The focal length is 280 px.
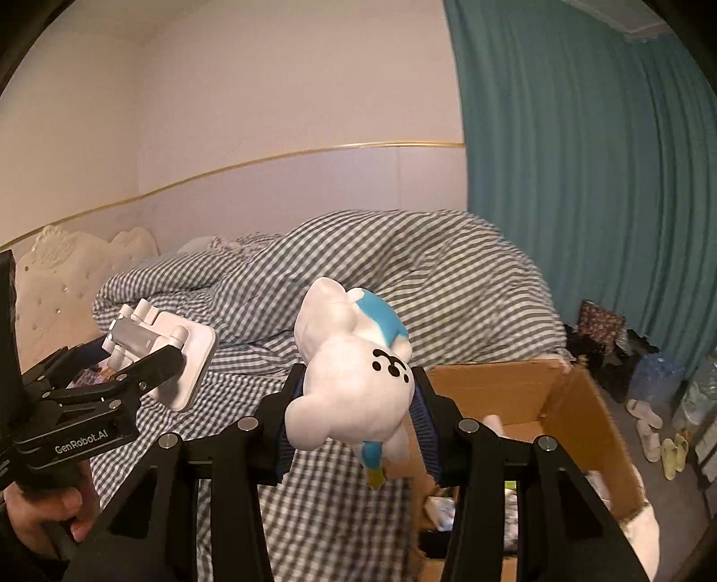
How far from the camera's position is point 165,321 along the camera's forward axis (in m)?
0.170

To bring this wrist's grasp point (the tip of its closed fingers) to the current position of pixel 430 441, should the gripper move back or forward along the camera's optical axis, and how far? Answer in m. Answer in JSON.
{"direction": "back", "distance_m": 0.053}

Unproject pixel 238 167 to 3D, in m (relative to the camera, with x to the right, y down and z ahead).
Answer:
(-0.659, -0.730, 1.289)

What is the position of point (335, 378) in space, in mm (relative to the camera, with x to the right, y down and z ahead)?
(-8, 26, 88)

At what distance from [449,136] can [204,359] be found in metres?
1.379

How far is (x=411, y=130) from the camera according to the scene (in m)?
1.131

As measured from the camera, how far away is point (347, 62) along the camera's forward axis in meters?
0.996

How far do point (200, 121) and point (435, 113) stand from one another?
1.325 m

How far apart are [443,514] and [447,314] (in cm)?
35.8

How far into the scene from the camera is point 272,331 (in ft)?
1.966

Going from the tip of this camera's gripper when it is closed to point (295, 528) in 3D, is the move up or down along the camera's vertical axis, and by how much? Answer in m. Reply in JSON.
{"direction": "down", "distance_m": 0.290}

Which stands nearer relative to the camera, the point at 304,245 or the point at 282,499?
the point at 282,499

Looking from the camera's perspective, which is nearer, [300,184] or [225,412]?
[225,412]

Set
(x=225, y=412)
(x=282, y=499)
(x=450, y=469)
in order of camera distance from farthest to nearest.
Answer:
(x=225, y=412)
(x=282, y=499)
(x=450, y=469)

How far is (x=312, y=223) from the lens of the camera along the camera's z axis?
57.1cm

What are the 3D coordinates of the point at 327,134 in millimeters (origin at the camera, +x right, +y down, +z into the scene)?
(-155, -818, 1184)

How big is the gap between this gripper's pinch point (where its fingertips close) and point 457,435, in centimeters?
6.5

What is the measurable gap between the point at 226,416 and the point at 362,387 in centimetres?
55.2

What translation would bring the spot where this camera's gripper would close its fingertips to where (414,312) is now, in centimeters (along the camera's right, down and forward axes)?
(10.2, -1.4, 38.1)

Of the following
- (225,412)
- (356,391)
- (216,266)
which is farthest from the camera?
(216,266)

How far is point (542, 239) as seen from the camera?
1.315 meters

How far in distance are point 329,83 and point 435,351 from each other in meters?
1.332

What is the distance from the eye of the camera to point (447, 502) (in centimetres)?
25.8

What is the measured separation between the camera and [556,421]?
33.8 centimetres

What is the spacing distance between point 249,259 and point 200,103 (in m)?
1.411

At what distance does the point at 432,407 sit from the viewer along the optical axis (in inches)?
3.41

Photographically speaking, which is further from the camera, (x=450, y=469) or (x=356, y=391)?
(x=356, y=391)
